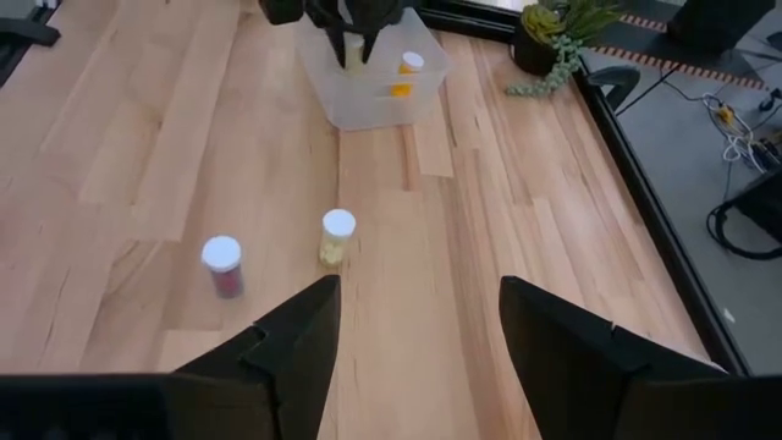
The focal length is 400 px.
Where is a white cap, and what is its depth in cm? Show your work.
Position in the image: (221, 254)
Edges: (202, 254), (240, 254)
Apparent span = 240 - 202 = 38 px
True span ≈ 2.6 cm
Distance = focal length * true span / apparent span = 400 * 2.6 / 38 = 27.4 cm
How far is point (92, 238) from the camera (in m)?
0.329
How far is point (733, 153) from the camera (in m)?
2.236
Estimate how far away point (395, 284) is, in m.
0.372
